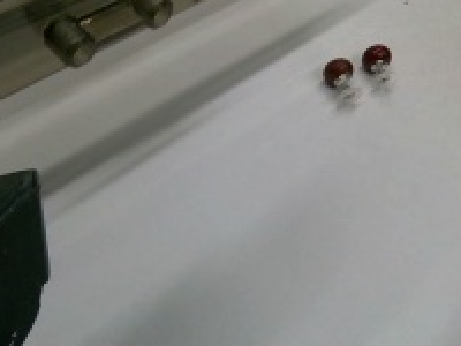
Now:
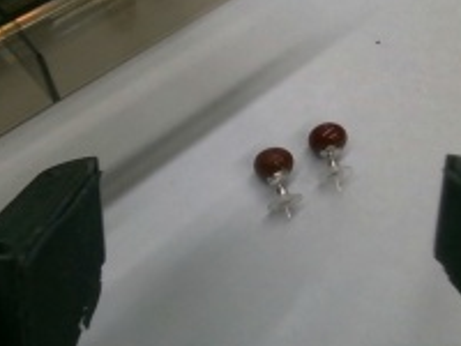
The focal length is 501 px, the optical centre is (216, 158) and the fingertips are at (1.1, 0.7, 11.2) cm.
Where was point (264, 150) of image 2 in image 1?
[332, 60]
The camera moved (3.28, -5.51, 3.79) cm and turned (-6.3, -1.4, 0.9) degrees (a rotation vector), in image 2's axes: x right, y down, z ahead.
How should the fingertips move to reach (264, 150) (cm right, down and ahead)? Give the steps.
Same point in image 1: (332, 60)
Lens distortion: small
Corrected for the turn = (332, 60) rotated by (6.3, 1.4, -0.9) degrees = (346, -1)
Parallax in y = -1 - 150 = -151 px
Pixels from centre = -1 - 158 = -159 px
Depth = (focal length × move down - pixels from centre × move ahead) / parallax = (501 × (-5.51) - (-159) × 3.79) / (-151) = (-2760.51 - (-602.61)) / (-151) = -2157.9 / (-151) = 14.3 cm
Right of the camera = (x - centre x) × depth / focal length = (264 - 216) × 14.3 / 501 = 1.4 cm
Down from the camera = (y - centre y) × depth / focal length = (150 - 158) × 14.3 / 501 = -0.2 cm
Offset = (right, down, depth) - fingertips = (1.4, -0.2, 14.3) - (1.1, 0.7, 11.2) = (0.3, -0.9, 3.1) cm
Between the fingers? no
